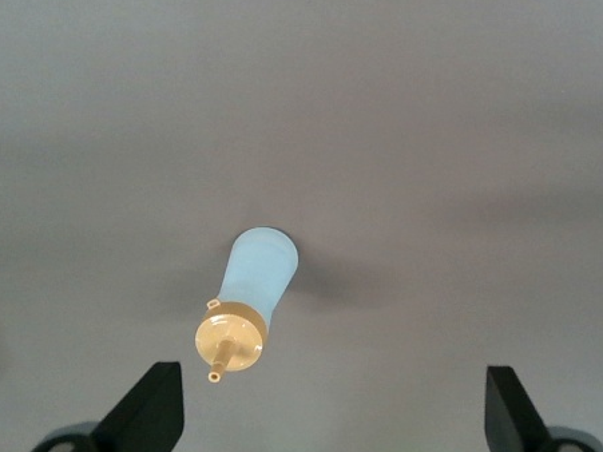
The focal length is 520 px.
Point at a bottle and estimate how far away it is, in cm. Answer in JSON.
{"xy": [264, 258], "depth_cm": 48.9}
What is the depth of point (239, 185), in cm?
52.8
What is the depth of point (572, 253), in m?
0.557
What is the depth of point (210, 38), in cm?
48.2
